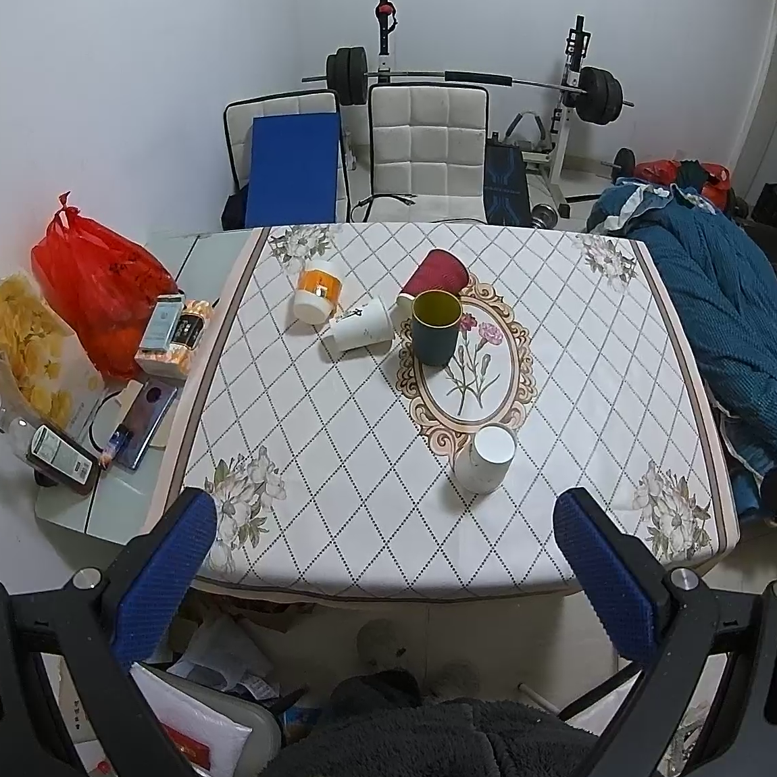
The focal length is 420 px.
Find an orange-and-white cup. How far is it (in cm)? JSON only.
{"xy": [317, 292], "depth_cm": 65.5}
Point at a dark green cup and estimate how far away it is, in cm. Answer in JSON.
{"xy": [438, 311], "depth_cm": 59.6}
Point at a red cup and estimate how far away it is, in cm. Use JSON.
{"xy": [441, 271], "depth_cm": 65.8}
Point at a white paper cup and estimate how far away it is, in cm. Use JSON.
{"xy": [482, 463], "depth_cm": 47.1}
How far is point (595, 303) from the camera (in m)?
0.707
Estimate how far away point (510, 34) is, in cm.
165.0
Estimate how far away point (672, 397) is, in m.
0.585
